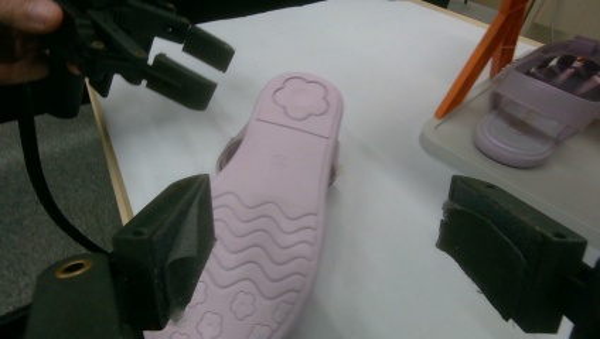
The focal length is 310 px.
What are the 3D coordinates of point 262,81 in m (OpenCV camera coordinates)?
(-0.040, -0.095, 0.332)

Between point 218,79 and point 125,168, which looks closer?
point 125,168

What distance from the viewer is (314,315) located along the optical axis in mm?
162

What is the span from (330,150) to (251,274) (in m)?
0.078

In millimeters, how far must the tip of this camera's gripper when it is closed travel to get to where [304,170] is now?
50

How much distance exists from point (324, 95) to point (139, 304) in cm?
15.7

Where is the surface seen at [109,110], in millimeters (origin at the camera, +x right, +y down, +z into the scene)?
(-180, -56, 290)

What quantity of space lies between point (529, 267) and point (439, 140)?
0.197 meters

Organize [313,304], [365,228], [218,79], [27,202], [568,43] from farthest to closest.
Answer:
[27,202], [218,79], [568,43], [365,228], [313,304]

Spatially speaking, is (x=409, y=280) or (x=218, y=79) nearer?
(x=409, y=280)

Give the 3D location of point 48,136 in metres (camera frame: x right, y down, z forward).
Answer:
(-1.031, -0.136, 1.255)

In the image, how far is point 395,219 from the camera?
0.675 feet

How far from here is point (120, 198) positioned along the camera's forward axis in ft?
0.711

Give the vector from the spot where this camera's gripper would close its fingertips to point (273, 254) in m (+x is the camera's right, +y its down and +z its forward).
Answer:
(-0.020, 0.032, 0.025)

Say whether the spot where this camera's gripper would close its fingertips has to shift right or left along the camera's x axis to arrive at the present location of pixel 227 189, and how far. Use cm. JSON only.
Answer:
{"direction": "left", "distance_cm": 4.4}

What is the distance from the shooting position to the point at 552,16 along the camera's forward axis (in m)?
1.348

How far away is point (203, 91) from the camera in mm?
201

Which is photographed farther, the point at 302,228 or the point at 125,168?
the point at 125,168

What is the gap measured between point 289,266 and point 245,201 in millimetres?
37

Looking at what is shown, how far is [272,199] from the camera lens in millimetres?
149

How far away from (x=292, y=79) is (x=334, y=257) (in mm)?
116

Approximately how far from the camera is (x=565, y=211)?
0.200m

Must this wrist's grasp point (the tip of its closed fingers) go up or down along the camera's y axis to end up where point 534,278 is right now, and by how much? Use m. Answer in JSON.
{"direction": "down", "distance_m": 0.017}

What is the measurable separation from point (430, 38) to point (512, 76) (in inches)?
9.18

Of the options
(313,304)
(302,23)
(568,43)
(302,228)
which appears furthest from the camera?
(302,23)

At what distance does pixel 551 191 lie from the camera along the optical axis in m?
0.213

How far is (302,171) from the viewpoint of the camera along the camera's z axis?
160 mm
